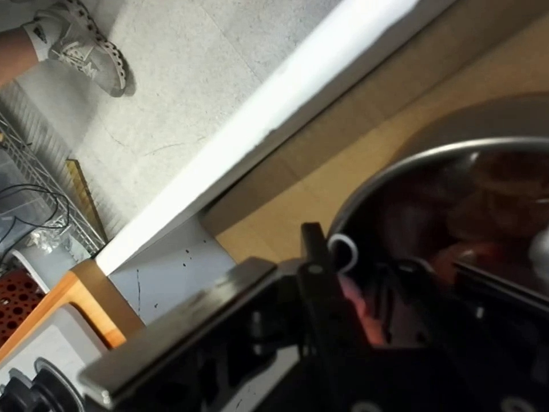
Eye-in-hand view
I want to know how far the spot at <28, 65> is from the camera. That's 881mm.
Work out how far the spot at <84, 233> is from the camera's viewpoint. 1210mm or so.
Based on this photo, what's the distance between the spot at <84, 233> and the spot at <28, 65>? Approximately 500mm.
What's the depth of the spot at <326, 50> in this frame? That's 112mm.
What is the Euclidean distance between the spot at <0, 187> and the spot at <82, 178>? My estimate is 222mm.
What is the direct line distance between the spot at <139, 323> and the spot at <60, 340>? Around 47mm.
110mm — is the spot at <60, 340> closer than that to the camera? No
